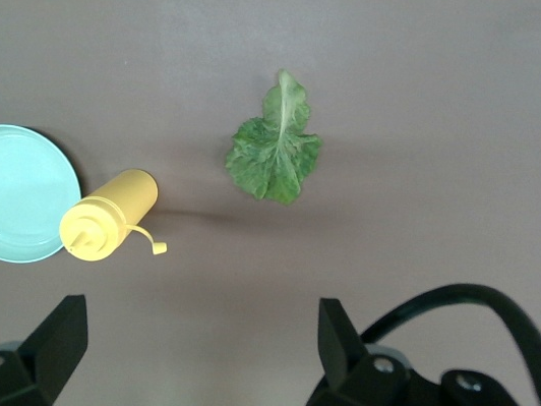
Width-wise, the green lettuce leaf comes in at 10.7 cm.
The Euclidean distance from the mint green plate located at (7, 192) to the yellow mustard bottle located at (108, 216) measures 26.3 cm.
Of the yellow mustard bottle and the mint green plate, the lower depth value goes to the yellow mustard bottle.
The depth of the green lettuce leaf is 51.8 cm.
